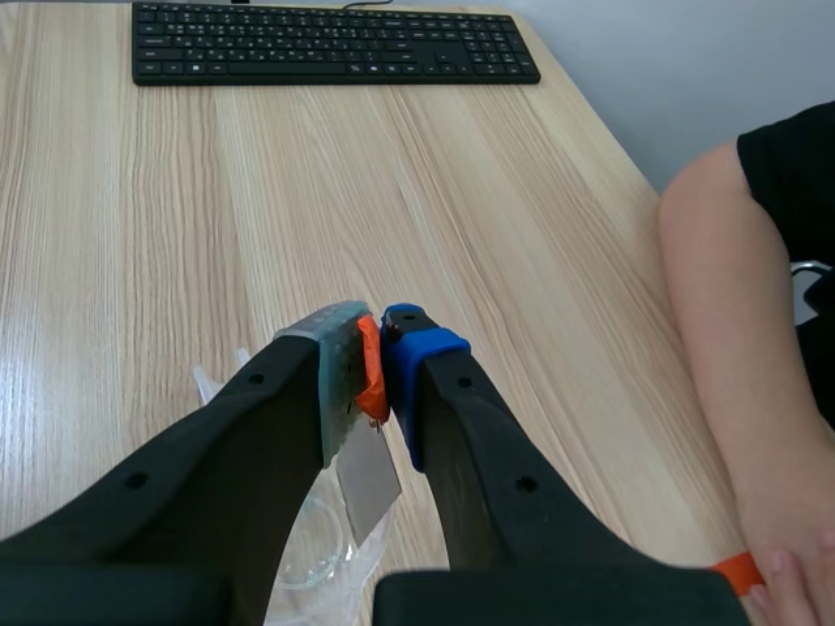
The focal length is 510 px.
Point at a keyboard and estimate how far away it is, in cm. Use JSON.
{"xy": [187, 44], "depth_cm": 48.1}
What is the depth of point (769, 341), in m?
0.35
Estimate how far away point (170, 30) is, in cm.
48.7
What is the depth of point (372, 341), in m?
0.12
